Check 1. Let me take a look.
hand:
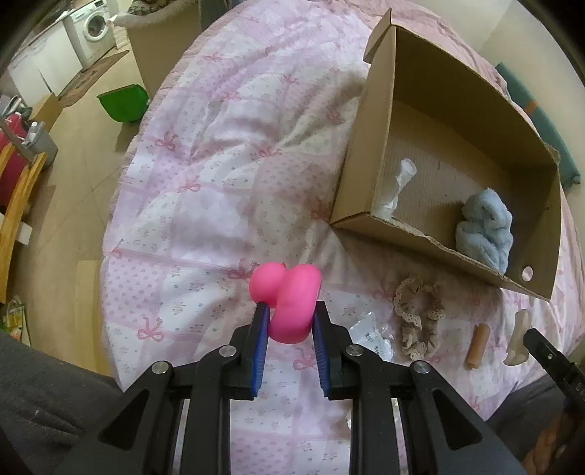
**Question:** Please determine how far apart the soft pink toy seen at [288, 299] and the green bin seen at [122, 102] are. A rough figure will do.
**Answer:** roughly 107 cm

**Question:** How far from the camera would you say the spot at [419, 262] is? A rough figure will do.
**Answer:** roughly 19 cm

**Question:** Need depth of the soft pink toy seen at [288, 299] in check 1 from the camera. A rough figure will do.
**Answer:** roughly 11 cm

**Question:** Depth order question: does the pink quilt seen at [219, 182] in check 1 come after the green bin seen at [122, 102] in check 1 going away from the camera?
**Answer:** no

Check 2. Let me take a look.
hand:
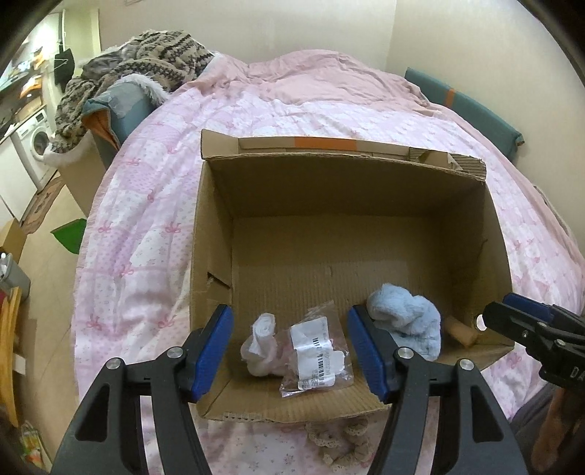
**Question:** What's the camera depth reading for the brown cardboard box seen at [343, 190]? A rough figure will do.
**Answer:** roughly 20 cm

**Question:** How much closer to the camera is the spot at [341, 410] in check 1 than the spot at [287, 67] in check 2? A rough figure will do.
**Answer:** 85 cm

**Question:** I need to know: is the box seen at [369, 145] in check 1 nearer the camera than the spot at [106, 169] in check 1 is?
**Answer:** yes

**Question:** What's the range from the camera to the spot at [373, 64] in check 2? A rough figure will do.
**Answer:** roughly 121 cm

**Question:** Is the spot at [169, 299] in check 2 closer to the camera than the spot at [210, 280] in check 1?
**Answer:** no

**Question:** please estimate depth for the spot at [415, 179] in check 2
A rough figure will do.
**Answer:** roughly 18 cm

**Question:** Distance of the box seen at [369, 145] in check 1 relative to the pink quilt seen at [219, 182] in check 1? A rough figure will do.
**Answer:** roughly 13 cm

